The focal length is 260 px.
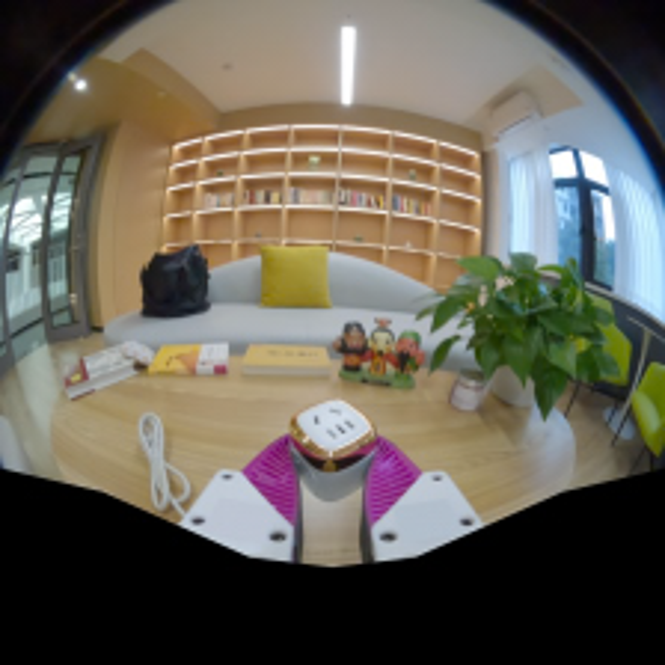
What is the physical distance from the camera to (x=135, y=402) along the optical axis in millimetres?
389

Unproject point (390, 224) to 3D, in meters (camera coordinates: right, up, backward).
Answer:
(0.655, 1.227, -2.744)

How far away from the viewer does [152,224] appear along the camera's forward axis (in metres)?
2.210

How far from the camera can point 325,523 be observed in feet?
0.767

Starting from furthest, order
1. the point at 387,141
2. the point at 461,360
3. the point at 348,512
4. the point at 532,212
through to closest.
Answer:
the point at 387,141, the point at 532,212, the point at 461,360, the point at 348,512

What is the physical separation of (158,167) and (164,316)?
2340 mm

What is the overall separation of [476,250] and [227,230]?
2.995 m

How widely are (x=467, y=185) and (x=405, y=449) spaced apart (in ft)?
11.227

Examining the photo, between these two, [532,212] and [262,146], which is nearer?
[532,212]

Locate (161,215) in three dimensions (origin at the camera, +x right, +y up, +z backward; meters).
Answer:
(-2.025, 1.376, -2.332)

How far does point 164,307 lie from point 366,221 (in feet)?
7.710

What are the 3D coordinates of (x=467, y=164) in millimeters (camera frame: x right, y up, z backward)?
(1727, 2139, -2464)

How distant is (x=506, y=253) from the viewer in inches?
98.48

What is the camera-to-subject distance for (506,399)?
0.482 meters

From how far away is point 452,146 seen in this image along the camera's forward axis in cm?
224.1

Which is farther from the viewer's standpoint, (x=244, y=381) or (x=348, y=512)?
(x=244, y=381)

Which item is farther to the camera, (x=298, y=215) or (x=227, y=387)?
(x=298, y=215)

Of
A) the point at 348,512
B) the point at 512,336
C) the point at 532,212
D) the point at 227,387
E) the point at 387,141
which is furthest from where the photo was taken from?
the point at 387,141

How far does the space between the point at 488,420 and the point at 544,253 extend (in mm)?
2637

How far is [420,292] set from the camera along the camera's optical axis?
5.146 ft

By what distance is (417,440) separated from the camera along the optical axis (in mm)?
385

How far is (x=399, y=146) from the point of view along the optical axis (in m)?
2.442

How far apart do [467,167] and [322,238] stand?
2.147 meters
